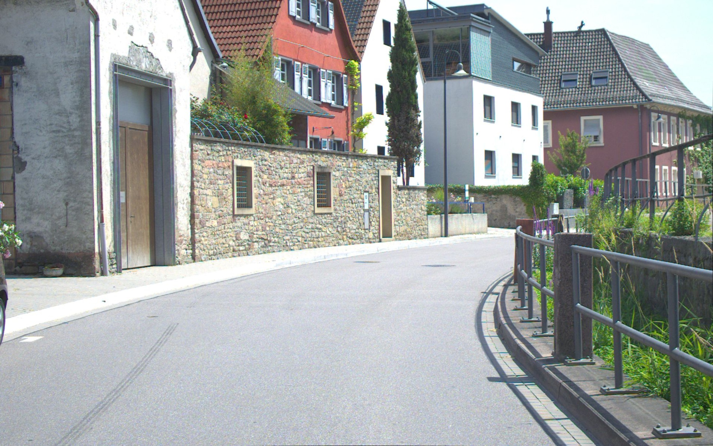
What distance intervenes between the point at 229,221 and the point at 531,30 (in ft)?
141

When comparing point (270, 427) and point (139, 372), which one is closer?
point (270, 427)

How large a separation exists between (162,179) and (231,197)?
3169 millimetres

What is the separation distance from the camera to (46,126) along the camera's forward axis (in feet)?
80.3

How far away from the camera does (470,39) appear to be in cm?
7156

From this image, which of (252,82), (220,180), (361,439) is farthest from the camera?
(252,82)

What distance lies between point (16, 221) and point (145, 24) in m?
5.10

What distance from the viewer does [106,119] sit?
24.4 m

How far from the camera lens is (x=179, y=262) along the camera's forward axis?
28.8 meters

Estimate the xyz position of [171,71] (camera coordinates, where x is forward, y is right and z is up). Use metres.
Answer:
(28.14, -4.05, 3.23)

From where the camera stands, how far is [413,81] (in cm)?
4614

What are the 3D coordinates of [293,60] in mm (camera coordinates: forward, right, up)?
(42048, -2020, 5196)

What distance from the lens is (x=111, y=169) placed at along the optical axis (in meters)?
24.6

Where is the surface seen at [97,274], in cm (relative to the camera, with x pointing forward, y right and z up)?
(2433, -492, -107)

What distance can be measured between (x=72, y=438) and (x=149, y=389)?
2.24m

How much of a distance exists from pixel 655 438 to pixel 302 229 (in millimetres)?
28596

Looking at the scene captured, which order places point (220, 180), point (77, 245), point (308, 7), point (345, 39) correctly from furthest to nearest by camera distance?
1. point (345, 39)
2. point (308, 7)
3. point (220, 180)
4. point (77, 245)

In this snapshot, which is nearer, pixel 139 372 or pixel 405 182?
pixel 139 372

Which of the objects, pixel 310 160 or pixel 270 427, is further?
pixel 310 160

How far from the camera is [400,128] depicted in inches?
1831

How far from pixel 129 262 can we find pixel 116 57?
407 centimetres

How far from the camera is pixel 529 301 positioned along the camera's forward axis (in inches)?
717

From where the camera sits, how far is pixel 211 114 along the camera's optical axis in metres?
33.9
